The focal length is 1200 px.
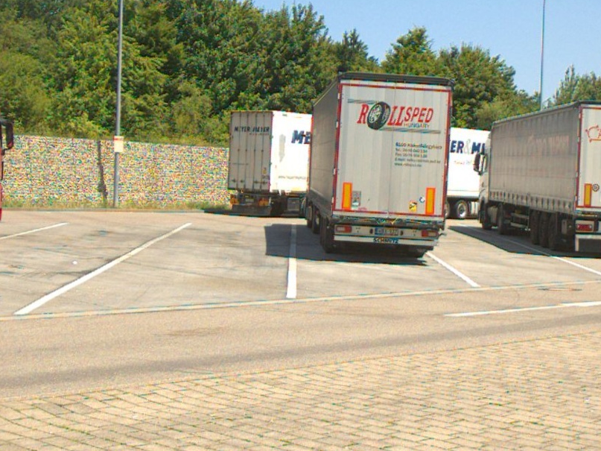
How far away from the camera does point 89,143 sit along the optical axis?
4811 centimetres

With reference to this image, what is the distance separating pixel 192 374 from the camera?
10.1 m

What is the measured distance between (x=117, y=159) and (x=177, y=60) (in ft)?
30.3

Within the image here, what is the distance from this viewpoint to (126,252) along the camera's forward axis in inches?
1042

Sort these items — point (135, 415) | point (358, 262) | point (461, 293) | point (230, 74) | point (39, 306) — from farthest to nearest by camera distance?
point (230, 74) > point (358, 262) > point (461, 293) > point (39, 306) > point (135, 415)

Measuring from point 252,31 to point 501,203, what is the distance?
21.6 metres

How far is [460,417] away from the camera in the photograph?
308 inches

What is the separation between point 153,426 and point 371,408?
167 centimetres

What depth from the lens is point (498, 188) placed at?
43.8 metres

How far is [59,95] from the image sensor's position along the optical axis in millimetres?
49837

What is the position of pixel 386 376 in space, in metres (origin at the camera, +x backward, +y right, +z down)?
(-9.48, 0.68, 1.13)

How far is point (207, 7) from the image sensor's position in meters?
57.6

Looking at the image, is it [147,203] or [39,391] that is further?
[147,203]

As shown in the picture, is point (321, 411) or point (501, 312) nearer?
point (321, 411)

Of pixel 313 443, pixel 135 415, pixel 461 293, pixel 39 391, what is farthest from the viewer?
pixel 461 293

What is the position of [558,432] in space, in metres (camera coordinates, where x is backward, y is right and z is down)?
(-7.58, 1.62, 1.24)

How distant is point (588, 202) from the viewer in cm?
3197

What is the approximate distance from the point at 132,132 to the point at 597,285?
32020 mm

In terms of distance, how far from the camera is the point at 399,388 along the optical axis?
8.90 m

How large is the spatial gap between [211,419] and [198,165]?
44.8m

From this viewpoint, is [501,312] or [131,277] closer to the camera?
[501,312]

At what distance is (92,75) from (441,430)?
45.6m

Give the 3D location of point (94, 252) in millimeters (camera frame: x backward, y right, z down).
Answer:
(-26098, -4453, 546)
